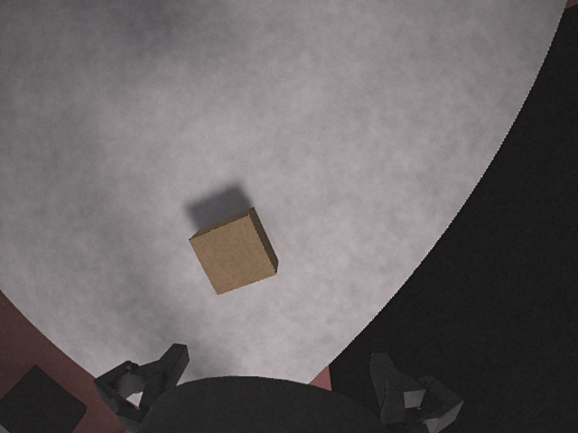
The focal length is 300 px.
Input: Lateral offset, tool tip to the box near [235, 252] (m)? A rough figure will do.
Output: 0.06 m to the left
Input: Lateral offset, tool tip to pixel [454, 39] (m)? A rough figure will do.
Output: 0.20 m to the right
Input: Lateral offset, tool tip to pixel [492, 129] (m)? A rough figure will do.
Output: 0.25 m to the right
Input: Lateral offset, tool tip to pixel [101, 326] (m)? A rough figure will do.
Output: 0.30 m to the left
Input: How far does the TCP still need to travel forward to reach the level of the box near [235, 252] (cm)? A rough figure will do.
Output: 17 cm
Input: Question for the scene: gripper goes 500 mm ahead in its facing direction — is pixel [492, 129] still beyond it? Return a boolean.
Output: False
